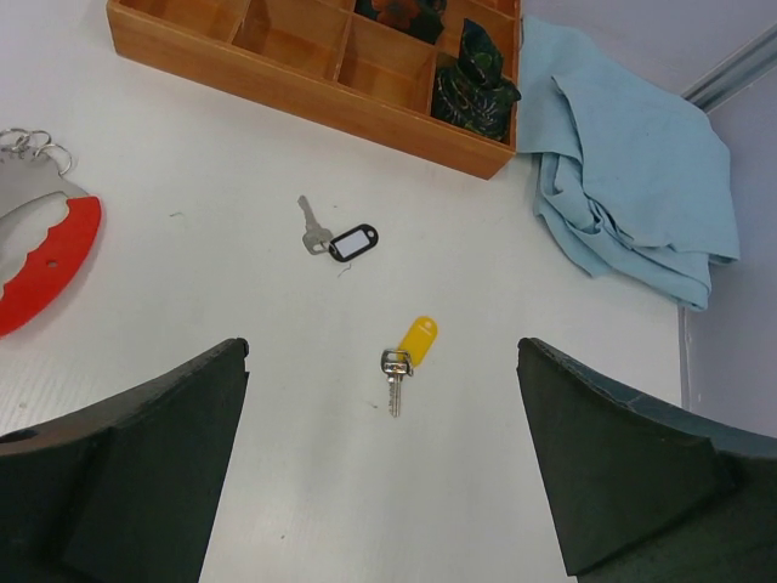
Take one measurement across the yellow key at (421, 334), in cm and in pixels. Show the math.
Physical span: about 3.6 cm
Edges: (410, 354), (431, 318)
Span in pixels = sqrt((431 - 410)^2 + (354 - 318)^2) = 42 px
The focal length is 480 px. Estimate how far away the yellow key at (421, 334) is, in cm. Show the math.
Depth = focal length * physical span / span in pixels = 480 * 3.6 / 42 = 41.1 cm
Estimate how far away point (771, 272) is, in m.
0.489
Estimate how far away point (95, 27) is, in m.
0.379
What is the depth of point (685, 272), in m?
0.475
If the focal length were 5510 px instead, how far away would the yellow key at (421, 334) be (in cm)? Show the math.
Depth = focal length * physical span / span in pixels = 5510 * 3.6 / 42 = 472.3 cm
